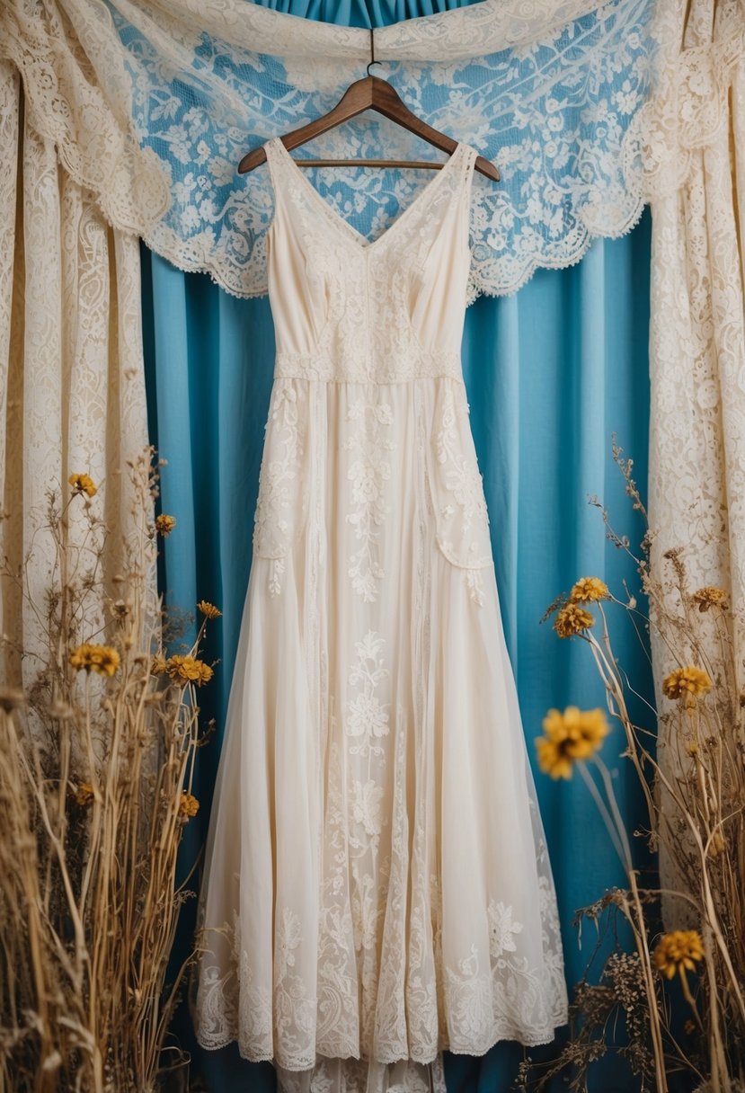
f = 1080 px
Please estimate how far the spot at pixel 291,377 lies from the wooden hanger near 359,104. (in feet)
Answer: About 1.6 feet
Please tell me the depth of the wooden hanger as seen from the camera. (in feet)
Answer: About 6.0 feet
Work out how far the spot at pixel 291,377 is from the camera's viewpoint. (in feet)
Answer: About 5.9 feet
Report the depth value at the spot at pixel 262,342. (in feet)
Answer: About 6.4 feet
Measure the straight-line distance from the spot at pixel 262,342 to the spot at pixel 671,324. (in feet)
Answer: About 2.4 feet
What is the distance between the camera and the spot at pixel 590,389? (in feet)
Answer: About 6.2 feet
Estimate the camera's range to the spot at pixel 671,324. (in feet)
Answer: About 6.0 feet
